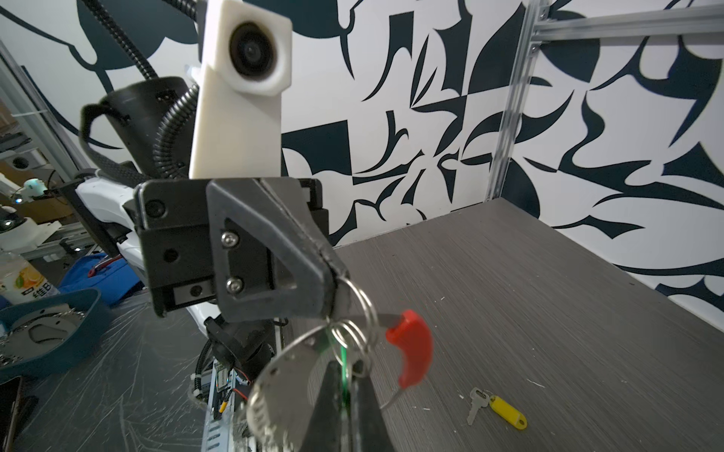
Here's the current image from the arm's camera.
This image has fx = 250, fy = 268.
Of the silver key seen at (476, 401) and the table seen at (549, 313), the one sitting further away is the table.
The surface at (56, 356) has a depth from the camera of 47.2 cm.
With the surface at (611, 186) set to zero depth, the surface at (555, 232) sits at 10.0 cm.
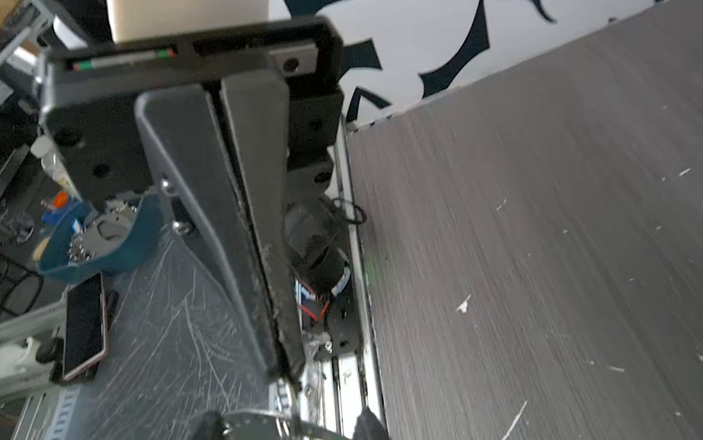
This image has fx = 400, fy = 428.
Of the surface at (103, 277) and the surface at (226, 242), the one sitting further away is the surface at (103, 277).
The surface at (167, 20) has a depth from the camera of 11.4 cm.
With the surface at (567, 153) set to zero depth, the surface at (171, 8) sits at -40.1 cm.
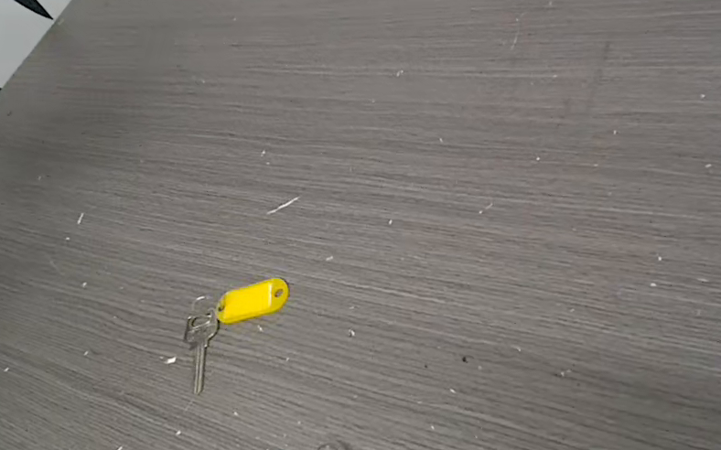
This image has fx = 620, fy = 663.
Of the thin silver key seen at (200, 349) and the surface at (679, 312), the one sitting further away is the thin silver key seen at (200, 349).
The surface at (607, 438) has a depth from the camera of 25.8 cm.
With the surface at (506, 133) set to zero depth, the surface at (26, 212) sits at 15.7 cm.
